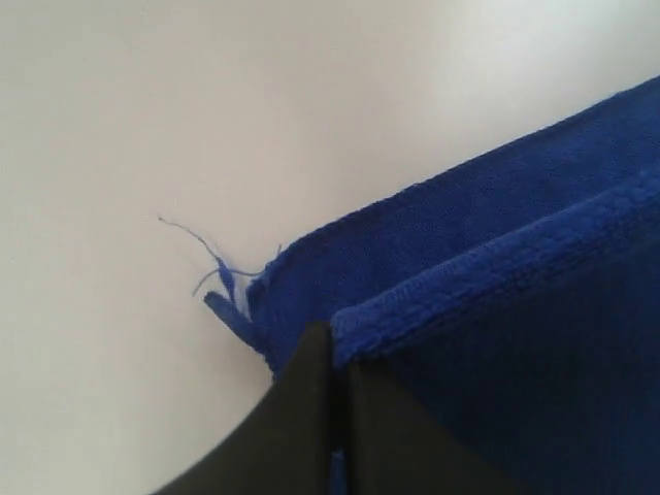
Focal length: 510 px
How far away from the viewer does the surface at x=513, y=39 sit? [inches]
9.0 inches
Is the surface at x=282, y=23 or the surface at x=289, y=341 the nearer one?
The surface at x=289, y=341
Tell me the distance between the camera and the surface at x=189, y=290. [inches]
7.1 inches
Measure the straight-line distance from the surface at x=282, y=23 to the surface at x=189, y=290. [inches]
4.9 inches
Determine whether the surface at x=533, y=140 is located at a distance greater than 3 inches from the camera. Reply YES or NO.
YES
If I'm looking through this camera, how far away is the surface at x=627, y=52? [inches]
9.0 inches
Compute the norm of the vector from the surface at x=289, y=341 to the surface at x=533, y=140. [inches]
5.0 inches
